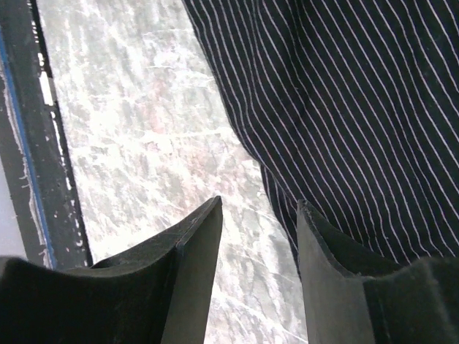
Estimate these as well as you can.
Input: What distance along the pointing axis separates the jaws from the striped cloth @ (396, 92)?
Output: 4.5 cm.
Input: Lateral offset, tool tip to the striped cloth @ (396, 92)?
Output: 6.7 cm to the right.
